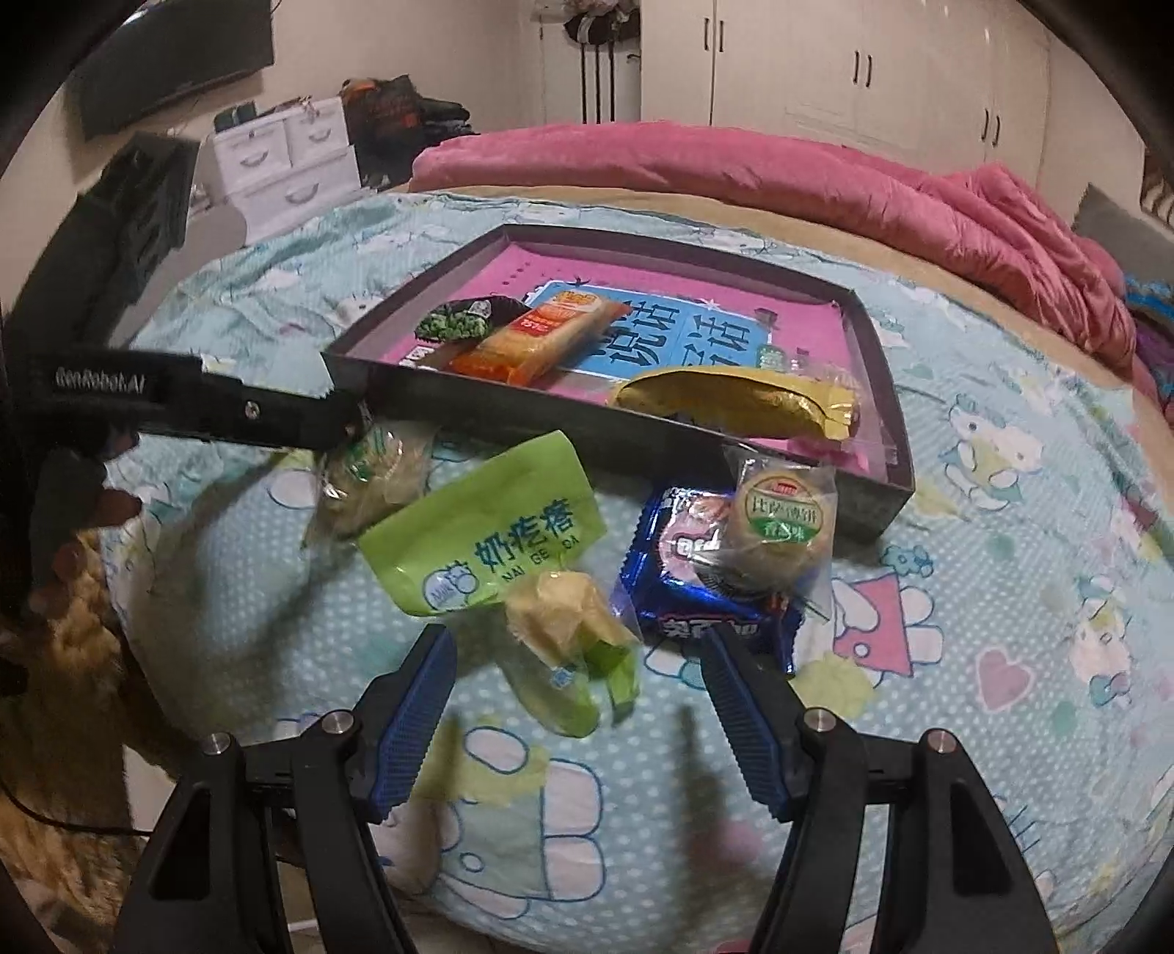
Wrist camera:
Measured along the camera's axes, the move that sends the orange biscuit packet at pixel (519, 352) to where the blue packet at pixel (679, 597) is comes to 6.3 cm right, 10.8 cm down and 6.5 cm back.
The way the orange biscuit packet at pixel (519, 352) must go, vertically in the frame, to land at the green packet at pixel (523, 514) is down.
